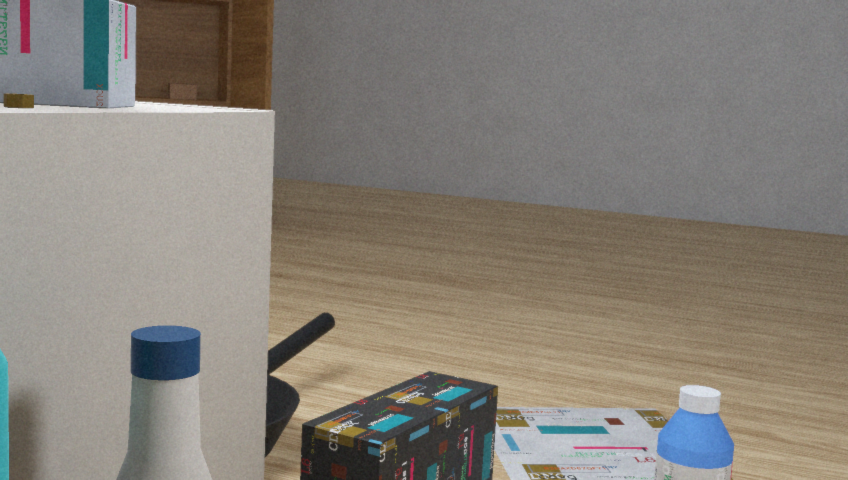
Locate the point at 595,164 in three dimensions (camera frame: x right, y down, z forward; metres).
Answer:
(0.516, -0.227, 3.101)

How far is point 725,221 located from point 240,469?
2496 millimetres

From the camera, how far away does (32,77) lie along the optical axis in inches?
22.21

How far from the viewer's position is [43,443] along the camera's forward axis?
1.639 feet

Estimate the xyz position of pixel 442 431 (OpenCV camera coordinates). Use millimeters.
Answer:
(14, 145, 781)

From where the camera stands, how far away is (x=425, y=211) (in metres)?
2.86

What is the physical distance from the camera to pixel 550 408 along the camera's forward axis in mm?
1137

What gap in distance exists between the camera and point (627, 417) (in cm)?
112.0

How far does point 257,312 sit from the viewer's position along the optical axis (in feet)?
2.18

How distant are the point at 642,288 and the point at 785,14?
1.31 metres

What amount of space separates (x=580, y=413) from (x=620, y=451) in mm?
117

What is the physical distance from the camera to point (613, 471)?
0.96 m

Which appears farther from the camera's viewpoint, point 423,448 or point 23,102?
point 423,448

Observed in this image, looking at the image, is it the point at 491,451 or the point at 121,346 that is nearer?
the point at 121,346

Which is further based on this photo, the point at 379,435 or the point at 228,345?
the point at 379,435

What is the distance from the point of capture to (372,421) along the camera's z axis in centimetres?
74.9

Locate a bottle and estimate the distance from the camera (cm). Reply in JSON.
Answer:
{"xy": [695, 439], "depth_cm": 76.7}

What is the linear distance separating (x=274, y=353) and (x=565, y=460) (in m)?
0.33
